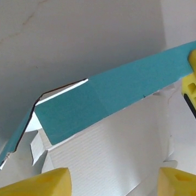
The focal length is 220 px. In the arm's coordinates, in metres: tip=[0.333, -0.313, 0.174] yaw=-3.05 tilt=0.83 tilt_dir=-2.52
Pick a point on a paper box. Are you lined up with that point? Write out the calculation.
Paper box: pixel (116, 90)
Spot straight below the gripper: (5, 128)
Error right in the picture: about 0.035 m
Error up in the picture: about 0.036 m
Picture right, in the arm's axes = (cos(yaw), sin(yaw)) = (cos(-3.05), sin(-3.05)) = (-0.996, -0.091)
Picture up, in the arm's axes = (-sin(yaw), cos(yaw)) = (0.091, -0.996)
Move = error right * picture right + error up * picture up = 0.035 * (-0.996, -0.091) + 0.036 * (0.091, -0.996) = (-0.032, -0.039) m
Goal = tip + move = (0.333, -0.313) + (-0.032, -0.039) = (0.301, -0.352) m
Distance to move = sqrt((-0.032)^2 + (-0.039)^2) = 0.050 m
Lined up (within 0.02 m)? 0.050 >= 0.02, so no
